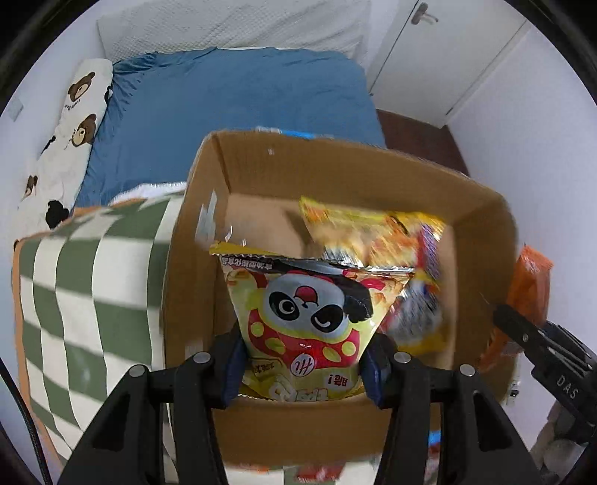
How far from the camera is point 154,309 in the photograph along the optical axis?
211 millimetres

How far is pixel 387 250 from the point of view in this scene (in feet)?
0.796

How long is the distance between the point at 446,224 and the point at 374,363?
294 millimetres

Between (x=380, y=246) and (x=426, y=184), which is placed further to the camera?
(x=380, y=246)

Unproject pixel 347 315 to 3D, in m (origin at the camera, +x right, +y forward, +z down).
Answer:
(0.019, 0.088, 0.025)

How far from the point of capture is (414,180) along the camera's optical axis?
20.1cm

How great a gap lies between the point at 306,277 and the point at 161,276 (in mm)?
200

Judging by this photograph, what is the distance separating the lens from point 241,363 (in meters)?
0.088

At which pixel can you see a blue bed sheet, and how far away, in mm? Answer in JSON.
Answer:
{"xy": [231, 97], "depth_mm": 746}

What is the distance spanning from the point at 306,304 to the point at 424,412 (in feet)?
0.196

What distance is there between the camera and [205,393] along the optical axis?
0.063 meters

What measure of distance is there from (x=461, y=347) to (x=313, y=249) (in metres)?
0.252

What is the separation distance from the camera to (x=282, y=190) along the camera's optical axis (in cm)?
24.5

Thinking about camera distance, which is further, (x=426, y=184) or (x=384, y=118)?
(x=384, y=118)

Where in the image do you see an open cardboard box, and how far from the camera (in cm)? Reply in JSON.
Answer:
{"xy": [377, 160], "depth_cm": 18.3}

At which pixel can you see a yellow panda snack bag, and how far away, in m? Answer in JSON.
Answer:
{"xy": [310, 317], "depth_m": 0.089}

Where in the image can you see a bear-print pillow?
[68,119]

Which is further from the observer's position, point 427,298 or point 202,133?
point 202,133

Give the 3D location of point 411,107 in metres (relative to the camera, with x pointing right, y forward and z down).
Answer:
(0.941, 1.488, -1.228)

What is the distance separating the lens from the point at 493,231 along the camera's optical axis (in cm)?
21.4

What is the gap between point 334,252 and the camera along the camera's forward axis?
213mm
